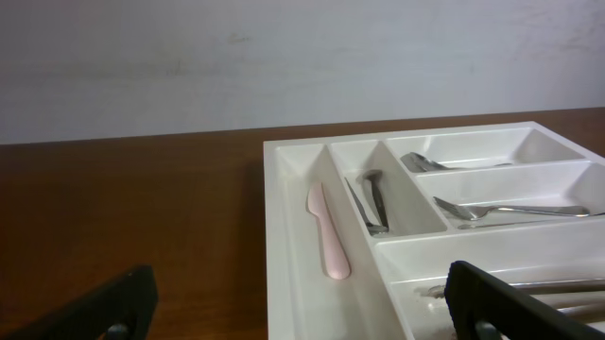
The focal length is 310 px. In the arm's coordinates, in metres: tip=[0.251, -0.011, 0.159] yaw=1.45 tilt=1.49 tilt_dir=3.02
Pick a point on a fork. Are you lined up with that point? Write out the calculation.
Fork: at (471, 212)
Spot straight below the gripper: below the picture
Error right in the picture ≈ 0.203 m
Error up in the picture ≈ 0.229 m
Picture right, in the arm's axes = (cos(yaw), sin(yaw)) = (cos(1.45), sin(1.45)) = (0.121, 0.993)
Picture up, in the arm's axes = (-sin(yaw), cos(yaw)) = (-0.993, 0.121)
Move = error right · picture right + error up · picture up = 0.203 · (0.121, 0.993) + 0.229 · (-0.993, 0.121) = (-0.203, 0.229) m
Goal = tip + move = (0.251, -0.011) + (-0.203, 0.229) = (0.048, 0.218) m
Distance to move = √((-0.203)² + 0.229²) = 0.306 m
Lined up (within 0.02 m)? 0.306 ≥ 0.02, so no
